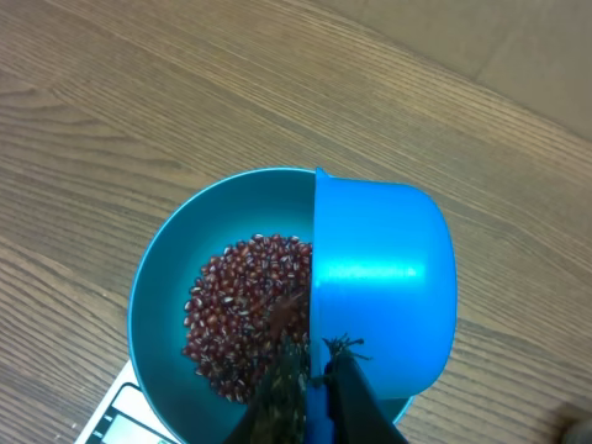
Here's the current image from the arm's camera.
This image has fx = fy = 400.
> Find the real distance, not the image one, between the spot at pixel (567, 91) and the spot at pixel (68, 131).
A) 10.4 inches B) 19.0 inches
B
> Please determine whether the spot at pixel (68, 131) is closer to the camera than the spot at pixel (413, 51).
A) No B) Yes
B
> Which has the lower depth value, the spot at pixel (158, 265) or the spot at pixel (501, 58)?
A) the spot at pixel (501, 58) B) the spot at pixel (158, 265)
B
